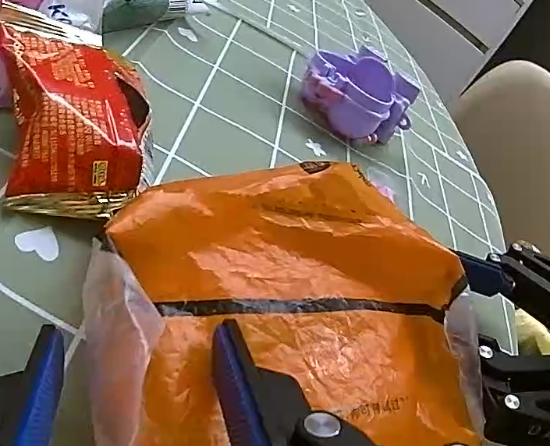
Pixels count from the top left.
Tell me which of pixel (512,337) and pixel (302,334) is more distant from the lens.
pixel (512,337)
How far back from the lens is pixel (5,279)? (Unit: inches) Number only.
5.1
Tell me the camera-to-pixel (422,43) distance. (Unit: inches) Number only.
52.5
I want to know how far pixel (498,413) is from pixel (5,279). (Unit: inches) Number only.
7.2
